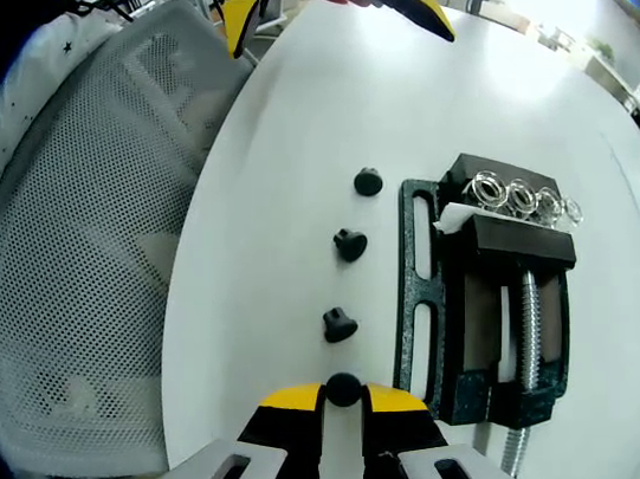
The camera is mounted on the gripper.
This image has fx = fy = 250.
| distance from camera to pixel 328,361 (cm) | 12.9 |
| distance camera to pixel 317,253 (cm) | 15.4 |
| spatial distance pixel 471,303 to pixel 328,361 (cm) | 8.5 |
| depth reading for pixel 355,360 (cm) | 12.8 |
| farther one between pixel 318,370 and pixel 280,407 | pixel 318,370 |
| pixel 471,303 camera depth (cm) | 10.9 |
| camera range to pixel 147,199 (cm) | 17.7 |
